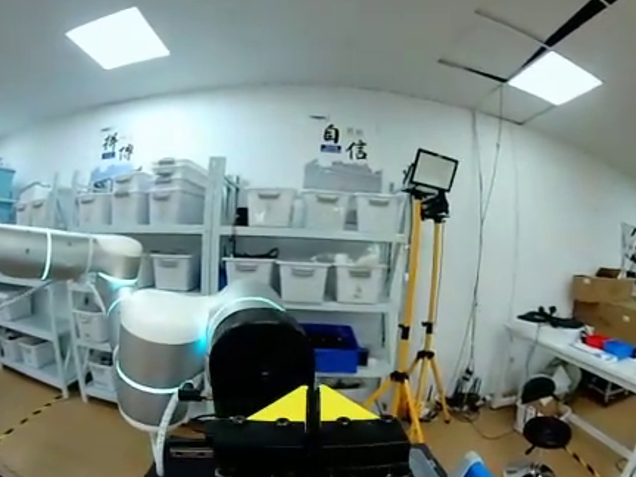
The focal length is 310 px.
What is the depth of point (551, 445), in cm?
109.5
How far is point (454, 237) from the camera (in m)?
2.35
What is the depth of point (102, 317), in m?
1.80
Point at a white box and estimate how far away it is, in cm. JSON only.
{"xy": [301, 277], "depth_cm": 171.8}
